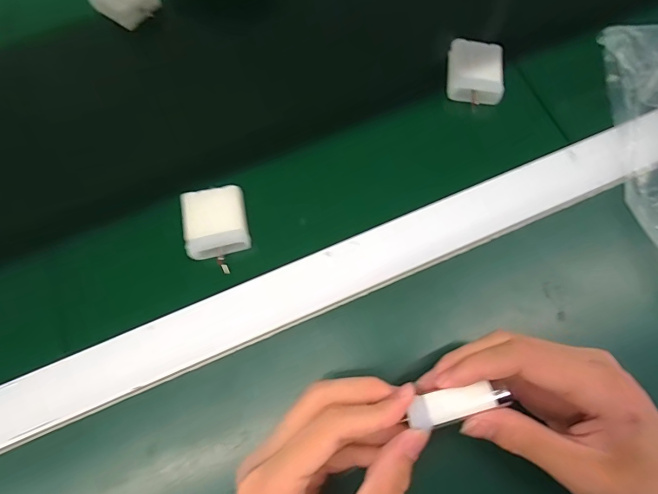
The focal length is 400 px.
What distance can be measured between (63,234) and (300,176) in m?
0.917

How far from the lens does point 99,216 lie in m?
1.293

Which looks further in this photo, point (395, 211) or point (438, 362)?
point (395, 211)

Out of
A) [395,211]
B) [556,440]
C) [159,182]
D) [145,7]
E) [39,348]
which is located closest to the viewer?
[556,440]

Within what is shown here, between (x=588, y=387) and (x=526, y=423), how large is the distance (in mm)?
38

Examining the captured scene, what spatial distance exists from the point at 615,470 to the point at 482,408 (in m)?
0.064

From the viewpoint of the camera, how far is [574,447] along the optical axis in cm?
19.0

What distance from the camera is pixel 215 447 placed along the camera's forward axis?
0.868ft

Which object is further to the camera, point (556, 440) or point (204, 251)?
point (204, 251)

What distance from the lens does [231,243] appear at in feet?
0.967

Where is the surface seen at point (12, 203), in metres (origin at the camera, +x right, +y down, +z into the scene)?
(-0.841, -0.117, 1.132)

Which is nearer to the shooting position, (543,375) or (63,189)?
(543,375)

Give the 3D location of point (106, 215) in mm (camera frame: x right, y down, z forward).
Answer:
(-692, -100, 1303)

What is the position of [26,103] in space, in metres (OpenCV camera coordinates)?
(-0.753, -0.361, 1.059)

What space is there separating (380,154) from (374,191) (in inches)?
2.32

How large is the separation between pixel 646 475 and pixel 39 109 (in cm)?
135.0

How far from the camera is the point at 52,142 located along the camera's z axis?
3.813 ft

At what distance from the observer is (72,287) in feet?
4.073

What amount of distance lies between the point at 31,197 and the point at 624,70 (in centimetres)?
135.6

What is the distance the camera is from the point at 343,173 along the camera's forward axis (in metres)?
0.651

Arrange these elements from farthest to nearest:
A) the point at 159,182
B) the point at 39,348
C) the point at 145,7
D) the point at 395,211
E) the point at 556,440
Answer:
the point at 159,182 → the point at 39,348 → the point at 395,211 → the point at 145,7 → the point at 556,440

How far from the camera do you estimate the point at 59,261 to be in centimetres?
121.6

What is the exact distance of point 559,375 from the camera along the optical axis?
0.183 m
